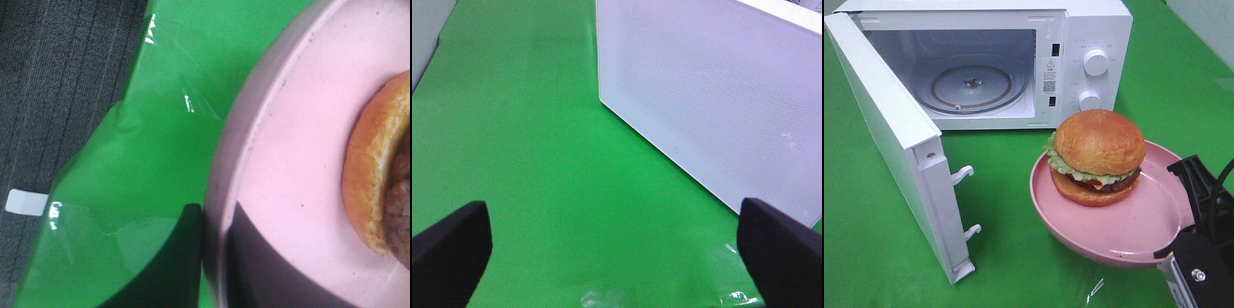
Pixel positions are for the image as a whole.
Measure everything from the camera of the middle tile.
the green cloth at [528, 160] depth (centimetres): 47.4
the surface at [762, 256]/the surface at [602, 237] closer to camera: surface at [762, 256]
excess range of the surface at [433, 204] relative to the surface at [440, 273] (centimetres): 33.1
